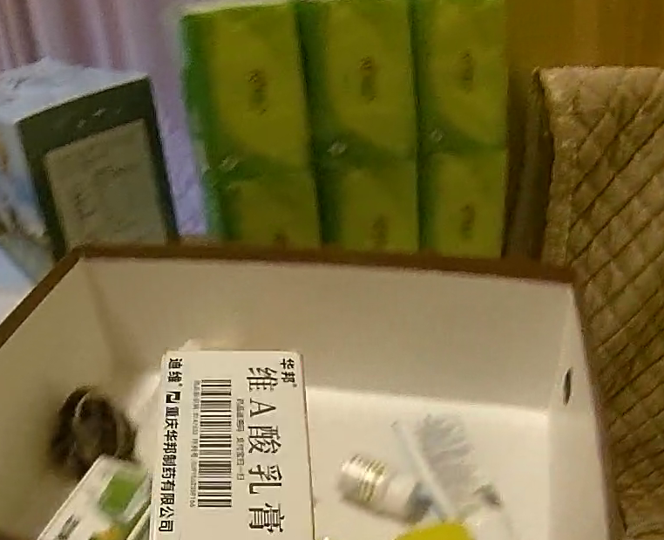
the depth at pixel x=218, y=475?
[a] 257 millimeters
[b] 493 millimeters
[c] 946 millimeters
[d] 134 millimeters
[d] 134 millimeters
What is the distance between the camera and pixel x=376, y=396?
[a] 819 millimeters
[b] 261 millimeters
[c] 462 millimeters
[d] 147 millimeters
[c] 462 millimeters
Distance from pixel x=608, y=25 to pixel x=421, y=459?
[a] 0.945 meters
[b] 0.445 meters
[b] 0.445 meters
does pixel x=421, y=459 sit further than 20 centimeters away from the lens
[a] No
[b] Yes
[b] Yes
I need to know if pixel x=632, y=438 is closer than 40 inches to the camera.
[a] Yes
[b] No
[a] Yes
